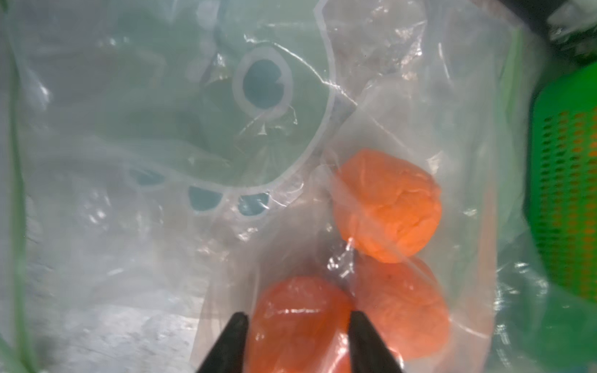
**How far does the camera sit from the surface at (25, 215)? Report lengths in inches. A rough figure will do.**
~5 in

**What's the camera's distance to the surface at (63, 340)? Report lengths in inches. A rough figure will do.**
~6 in

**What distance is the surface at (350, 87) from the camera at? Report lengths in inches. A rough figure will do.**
~7 in

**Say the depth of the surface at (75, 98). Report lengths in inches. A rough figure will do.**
~5 in

